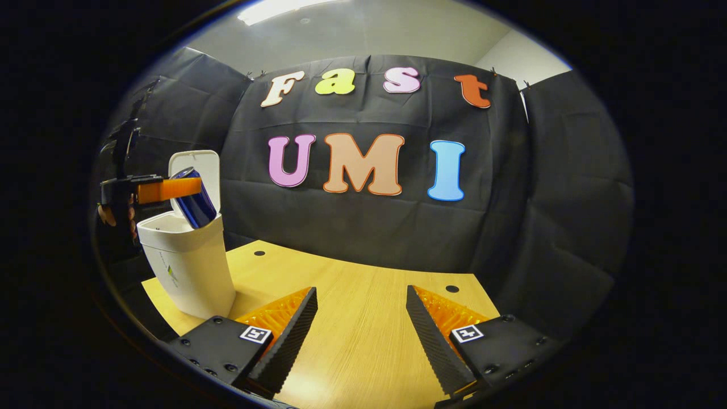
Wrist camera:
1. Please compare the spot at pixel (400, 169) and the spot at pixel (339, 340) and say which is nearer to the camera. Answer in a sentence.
Of the spot at pixel (400, 169) and the spot at pixel (339, 340), nearest the camera position is the spot at pixel (339, 340).
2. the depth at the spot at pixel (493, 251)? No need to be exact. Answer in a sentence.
The z-distance from the camera to the spot at pixel (493, 251) is 71 centimetres.
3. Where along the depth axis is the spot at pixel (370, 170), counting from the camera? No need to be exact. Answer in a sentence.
In this image, the depth of the spot at pixel (370, 170) is roughly 79 centimetres.
